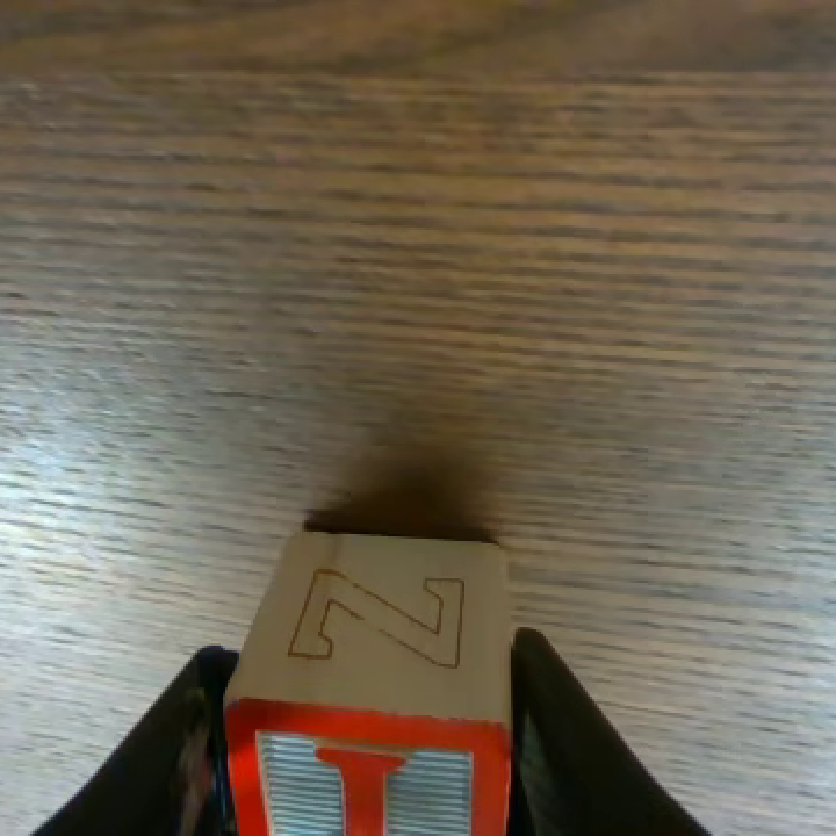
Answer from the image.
From the jaws, how far left or right is the cube at 368,688 in centimetres? Return JSON. Use signs: + is left.
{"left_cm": -0.3}
Find the distance between the cube at 368,688 and the camera. I need it in centimetres. Return JSON.
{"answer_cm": 7.7}
